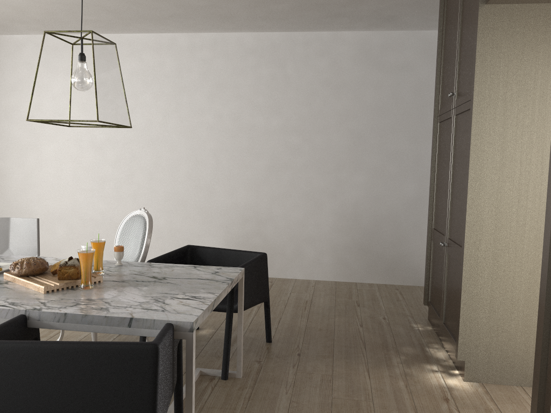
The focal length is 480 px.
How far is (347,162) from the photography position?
4.54 m

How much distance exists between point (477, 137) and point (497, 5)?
649 mm

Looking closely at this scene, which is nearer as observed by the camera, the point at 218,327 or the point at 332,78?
the point at 218,327

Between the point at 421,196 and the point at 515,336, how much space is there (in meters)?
2.15

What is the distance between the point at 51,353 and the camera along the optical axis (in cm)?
137

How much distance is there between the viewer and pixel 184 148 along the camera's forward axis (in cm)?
475

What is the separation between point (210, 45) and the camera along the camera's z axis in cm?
463

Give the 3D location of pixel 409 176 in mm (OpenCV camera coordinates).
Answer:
(1260, -285, 4477)

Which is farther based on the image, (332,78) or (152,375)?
(332,78)

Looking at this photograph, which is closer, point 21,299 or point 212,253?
point 21,299

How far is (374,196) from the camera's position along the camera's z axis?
4.54 m

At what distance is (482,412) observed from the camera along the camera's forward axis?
2210 millimetres

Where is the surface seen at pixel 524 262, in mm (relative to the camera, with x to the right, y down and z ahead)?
(1271, 284, 2431)

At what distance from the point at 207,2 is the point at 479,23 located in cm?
219

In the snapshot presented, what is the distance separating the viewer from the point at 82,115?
4863 millimetres

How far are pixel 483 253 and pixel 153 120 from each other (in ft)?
11.3

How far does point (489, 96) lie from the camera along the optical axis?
2.39 meters

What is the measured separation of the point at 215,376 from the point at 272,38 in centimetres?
323

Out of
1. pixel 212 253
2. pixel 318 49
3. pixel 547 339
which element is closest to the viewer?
pixel 547 339

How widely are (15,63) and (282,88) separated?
9.14 feet

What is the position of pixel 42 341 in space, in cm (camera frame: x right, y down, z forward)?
(-67, 39, 138)

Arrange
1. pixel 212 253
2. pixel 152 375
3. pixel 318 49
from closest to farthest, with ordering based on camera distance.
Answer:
pixel 152 375 → pixel 212 253 → pixel 318 49

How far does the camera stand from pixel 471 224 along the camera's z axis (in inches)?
96.5
